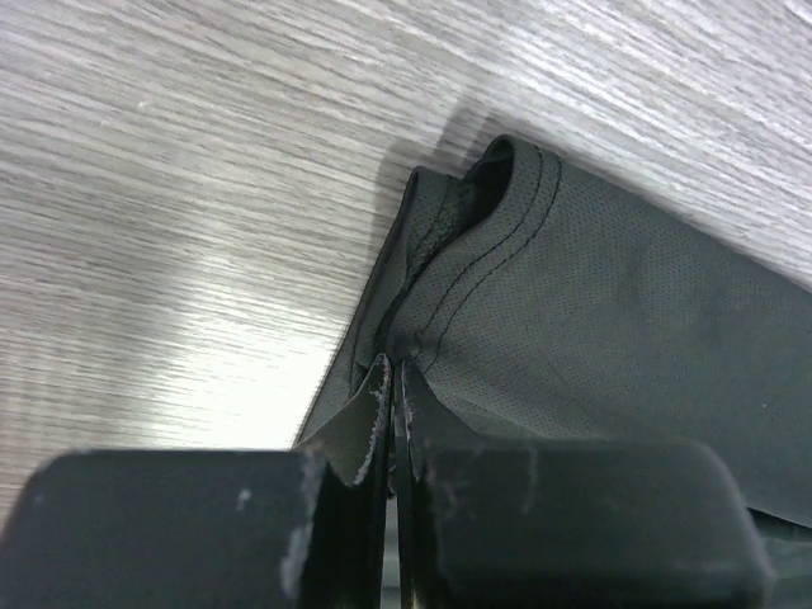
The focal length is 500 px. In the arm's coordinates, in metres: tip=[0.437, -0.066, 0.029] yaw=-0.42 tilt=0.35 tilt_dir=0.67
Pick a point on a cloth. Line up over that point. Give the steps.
Cloth: pixel (560, 310)
Going straight down, the gripper lands at: (393, 356)
Offset right in the picture ≈ 0.053 m
Offset up in the picture ≈ 0.012 m
Picture right, in the arm's axes = (cos(yaw), sin(yaw)) = (cos(-0.42), sin(-0.42)) = (0.913, -0.408)
Picture up, in the arm's axes = (-sin(yaw), cos(yaw)) = (0.408, 0.913)
Move = offset right × picture right + offset up × picture up = 0.053 × (0.913, -0.408) + 0.012 × (0.408, 0.913) = (0.053, -0.011) m
Goal = tip + move = (0.437, -0.066) + (0.053, -0.011) = (0.490, -0.077) m
Length of the move = √(0.053² + (-0.011)²) = 0.054 m
Lined up to begin with (within 0.02 m)? 0.054 ≥ 0.02, so no
